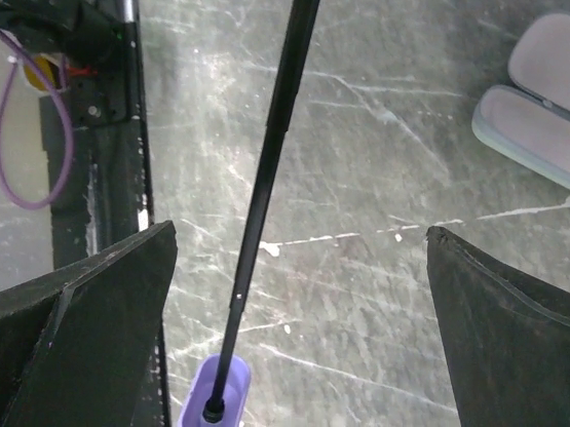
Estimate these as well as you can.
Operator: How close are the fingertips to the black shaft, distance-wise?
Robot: I'd put it at 3.8 centimetres.
